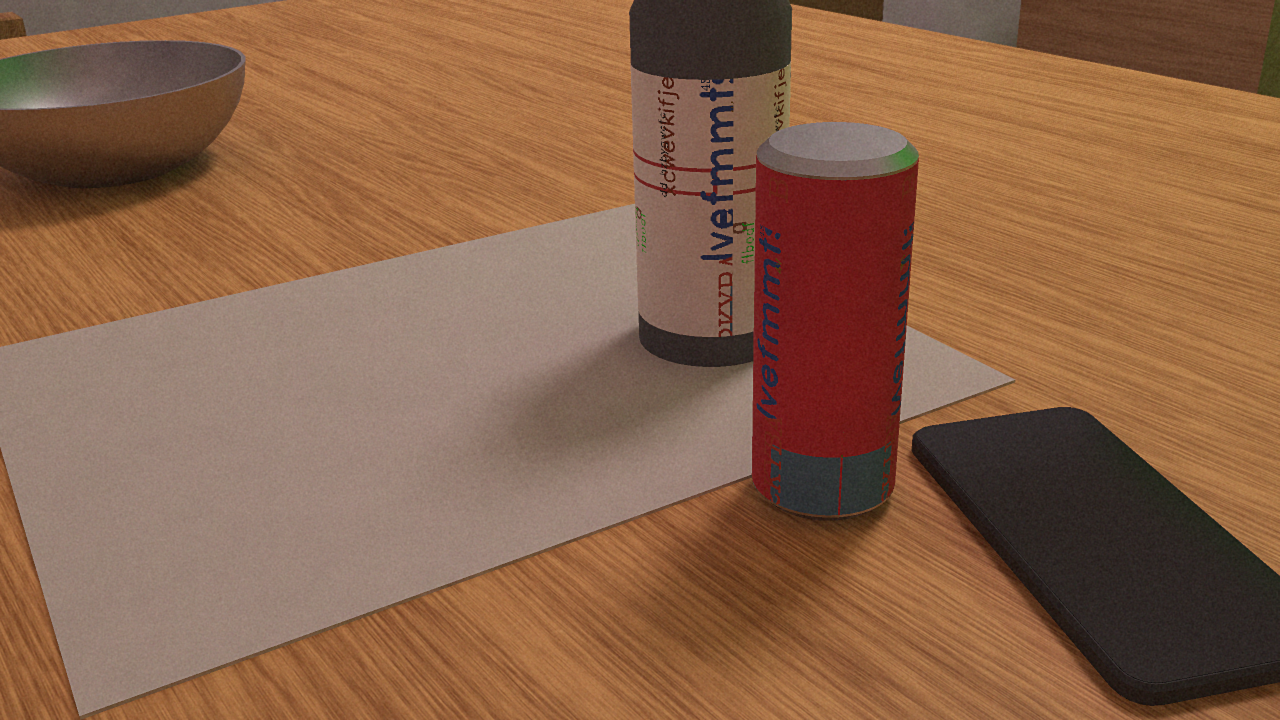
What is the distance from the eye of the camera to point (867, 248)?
1.311ft

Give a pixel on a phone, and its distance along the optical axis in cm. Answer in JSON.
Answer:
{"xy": [1113, 553], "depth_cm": 41.5}

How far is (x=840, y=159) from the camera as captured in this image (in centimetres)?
39.2

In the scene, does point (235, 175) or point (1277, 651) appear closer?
point (1277, 651)

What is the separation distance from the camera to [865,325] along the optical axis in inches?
16.22

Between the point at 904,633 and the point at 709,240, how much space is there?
20.5 centimetres

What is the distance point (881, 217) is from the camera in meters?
0.40

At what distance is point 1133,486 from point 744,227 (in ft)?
0.62

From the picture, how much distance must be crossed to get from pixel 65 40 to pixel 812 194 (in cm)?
112.7

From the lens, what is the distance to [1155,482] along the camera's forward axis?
1.488 ft

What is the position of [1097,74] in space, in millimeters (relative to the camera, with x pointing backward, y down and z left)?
(-1031, -236, -378)

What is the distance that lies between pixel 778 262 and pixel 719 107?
0.12m

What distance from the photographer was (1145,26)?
2.73m

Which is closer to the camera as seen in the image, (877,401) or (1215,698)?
(1215,698)

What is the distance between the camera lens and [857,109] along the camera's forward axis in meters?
0.95

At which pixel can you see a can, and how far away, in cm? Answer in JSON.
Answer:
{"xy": [830, 315], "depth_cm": 40.9}

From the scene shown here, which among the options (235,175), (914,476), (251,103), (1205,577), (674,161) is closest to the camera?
(1205,577)

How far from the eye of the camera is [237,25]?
4.342ft

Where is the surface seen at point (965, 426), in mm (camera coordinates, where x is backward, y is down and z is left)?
(-494, 26, -129)
